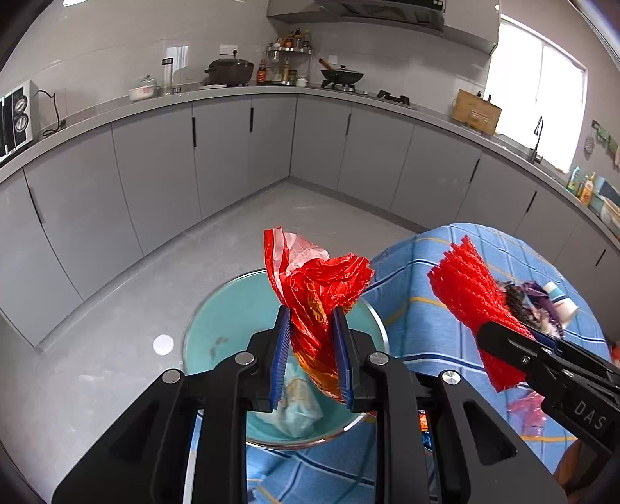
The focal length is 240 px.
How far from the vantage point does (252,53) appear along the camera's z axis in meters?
1.446

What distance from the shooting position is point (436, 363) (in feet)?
0.688

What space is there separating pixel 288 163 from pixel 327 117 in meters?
0.479

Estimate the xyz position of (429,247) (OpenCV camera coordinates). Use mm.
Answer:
(201, -8, 372)

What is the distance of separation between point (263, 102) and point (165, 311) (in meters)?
1.228

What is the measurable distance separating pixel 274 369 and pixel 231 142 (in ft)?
4.356

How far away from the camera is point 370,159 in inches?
56.78

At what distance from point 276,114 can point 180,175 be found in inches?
29.32

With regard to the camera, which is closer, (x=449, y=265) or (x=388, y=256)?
(x=449, y=265)

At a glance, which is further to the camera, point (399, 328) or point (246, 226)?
point (246, 226)

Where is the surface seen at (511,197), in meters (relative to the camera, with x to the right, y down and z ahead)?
(1.197, -0.330, 1.037)

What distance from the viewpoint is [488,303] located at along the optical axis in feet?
0.388

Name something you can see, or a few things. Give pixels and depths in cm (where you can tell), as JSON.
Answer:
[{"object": "net", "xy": [471, 302]}, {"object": "crumpled red plastic wrapper", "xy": [321, 286], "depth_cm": 12.1}, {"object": "round teal bin", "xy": [215, 322], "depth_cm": 27.8}, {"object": "small bottle", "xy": [559, 302]}]

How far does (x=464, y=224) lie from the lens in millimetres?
454

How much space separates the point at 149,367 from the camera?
67.7cm

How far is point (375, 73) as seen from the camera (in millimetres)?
1509

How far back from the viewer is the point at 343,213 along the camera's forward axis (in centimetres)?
164.1

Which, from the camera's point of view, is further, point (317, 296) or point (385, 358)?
point (317, 296)
